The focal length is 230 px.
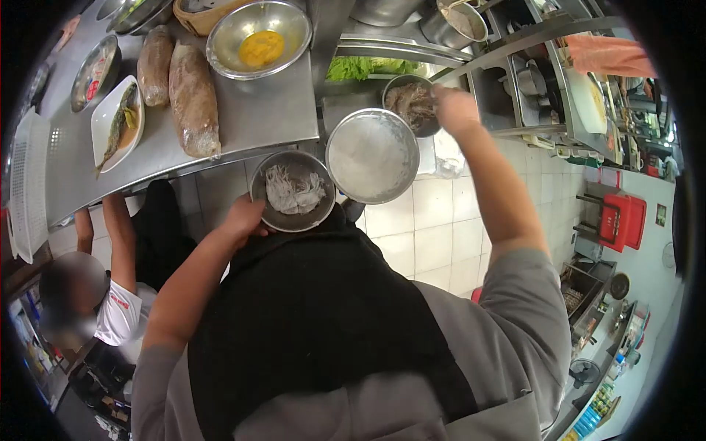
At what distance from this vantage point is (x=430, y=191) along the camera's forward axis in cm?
128.3

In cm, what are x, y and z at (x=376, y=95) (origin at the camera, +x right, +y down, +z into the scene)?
(8.4, -34.8, 53.0)

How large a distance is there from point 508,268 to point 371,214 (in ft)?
3.309

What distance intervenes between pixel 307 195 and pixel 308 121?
7.14 inches

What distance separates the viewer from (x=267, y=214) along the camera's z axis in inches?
18.74

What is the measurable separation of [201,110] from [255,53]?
135mm

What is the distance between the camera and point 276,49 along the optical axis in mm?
266

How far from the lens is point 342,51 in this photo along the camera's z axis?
32.2 centimetres

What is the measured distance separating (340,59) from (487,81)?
121.1 centimetres

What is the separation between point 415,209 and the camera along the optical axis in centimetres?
127.4

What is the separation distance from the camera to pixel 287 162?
47.9cm

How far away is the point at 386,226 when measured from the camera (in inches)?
49.83

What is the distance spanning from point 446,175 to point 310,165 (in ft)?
2.021

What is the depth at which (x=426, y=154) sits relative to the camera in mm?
583

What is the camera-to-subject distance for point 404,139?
1.581 feet

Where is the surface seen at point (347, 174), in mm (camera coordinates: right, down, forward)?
(5, -127, 555)

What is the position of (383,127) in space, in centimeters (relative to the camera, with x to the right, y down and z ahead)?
(9.3, -24.3, 51.7)

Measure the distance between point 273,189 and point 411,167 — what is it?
305 mm
